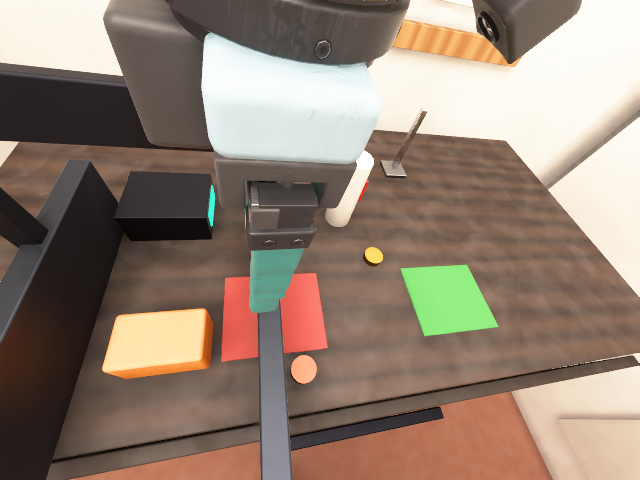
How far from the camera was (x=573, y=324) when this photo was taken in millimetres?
395

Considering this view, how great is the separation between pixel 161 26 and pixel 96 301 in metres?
0.325

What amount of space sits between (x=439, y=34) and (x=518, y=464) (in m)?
1.620

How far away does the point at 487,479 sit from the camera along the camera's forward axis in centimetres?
105.4

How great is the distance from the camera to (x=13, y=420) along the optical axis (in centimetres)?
18.4

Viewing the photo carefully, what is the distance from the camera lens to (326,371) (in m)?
0.295

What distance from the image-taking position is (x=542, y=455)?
3.716 ft

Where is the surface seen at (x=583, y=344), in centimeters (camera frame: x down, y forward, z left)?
(15.2, 37.8, -38.4)

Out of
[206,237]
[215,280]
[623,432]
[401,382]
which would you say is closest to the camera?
[401,382]

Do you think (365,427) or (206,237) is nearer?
(206,237)

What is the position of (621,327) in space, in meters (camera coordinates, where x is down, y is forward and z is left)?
(0.138, 0.409, -0.475)

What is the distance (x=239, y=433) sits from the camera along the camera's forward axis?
0.283 meters

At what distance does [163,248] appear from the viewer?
34.2cm

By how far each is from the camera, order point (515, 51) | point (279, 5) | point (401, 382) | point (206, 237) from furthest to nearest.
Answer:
point (206, 237) > point (401, 382) > point (515, 51) > point (279, 5)

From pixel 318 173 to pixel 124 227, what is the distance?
33.9 centimetres

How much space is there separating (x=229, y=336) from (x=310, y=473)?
1.015 meters

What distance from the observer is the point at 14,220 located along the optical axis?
194 mm

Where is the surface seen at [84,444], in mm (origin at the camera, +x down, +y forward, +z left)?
(179, 227, 206)

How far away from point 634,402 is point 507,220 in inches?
37.09

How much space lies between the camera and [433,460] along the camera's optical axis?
1.056 m

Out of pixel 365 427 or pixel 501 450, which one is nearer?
pixel 365 427

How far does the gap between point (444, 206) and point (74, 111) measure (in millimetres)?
511
